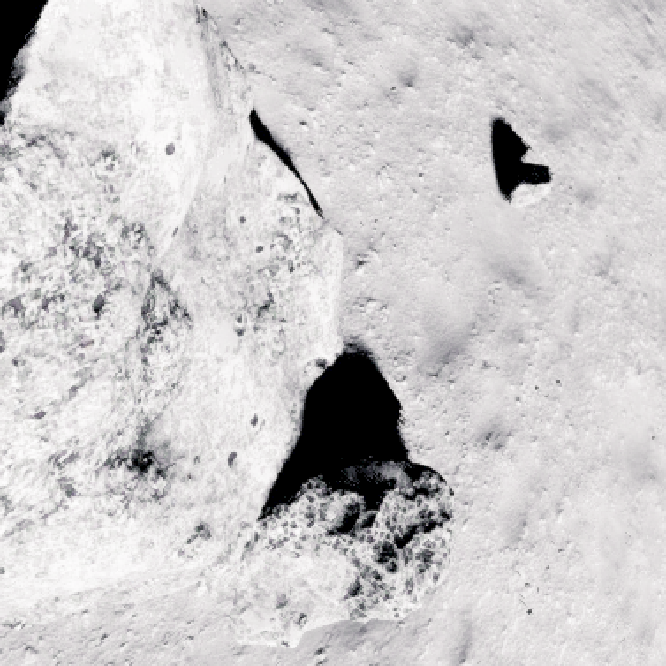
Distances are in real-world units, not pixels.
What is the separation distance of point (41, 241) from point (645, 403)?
9.33 metres

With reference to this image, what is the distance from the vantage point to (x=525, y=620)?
6.65 m

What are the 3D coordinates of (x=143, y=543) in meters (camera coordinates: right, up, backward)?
(-1.07, -1.15, -3.31)

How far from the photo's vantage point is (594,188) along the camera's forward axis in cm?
883

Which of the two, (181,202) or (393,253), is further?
(393,253)

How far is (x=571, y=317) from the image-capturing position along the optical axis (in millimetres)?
7991

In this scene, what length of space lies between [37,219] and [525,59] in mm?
7990

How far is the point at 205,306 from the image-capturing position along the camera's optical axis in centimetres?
350

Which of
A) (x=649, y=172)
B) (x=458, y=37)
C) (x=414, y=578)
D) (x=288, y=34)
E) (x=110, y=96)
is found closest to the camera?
(x=110, y=96)

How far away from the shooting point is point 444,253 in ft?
21.2

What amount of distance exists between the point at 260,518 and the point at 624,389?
21.6 feet

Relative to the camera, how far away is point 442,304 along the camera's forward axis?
635cm

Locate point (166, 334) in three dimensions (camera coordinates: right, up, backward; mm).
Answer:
(-902, 7, -3064)

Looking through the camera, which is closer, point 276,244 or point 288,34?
point 276,244

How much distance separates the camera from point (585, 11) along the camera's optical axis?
9296mm

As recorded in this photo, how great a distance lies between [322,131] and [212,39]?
2.67 m

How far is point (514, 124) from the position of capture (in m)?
7.60

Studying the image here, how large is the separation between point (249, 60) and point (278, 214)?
6.07 feet

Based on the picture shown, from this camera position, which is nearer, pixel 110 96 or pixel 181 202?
pixel 110 96

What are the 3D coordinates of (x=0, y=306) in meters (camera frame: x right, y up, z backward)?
(-1.18, 0.10, -1.99)

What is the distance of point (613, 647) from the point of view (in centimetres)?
774

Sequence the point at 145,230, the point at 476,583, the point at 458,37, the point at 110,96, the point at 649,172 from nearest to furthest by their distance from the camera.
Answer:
the point at 110,96, the point at 145,230, the point at 476,583, the point at 458,37, the point at 649,172

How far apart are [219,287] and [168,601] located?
2303 mm
